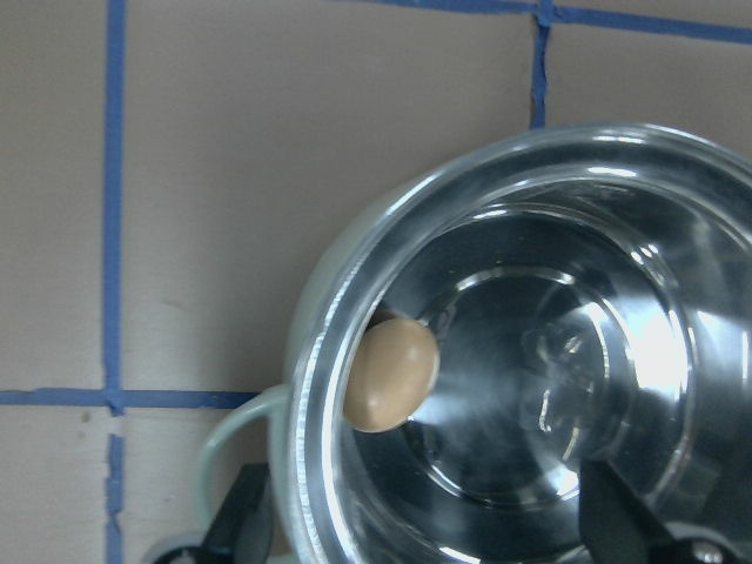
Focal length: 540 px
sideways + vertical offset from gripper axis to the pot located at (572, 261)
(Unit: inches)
right 3.5, then up 2.1

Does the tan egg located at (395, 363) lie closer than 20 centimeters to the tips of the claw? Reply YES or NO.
YES

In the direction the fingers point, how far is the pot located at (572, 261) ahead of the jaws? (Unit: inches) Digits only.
5.5

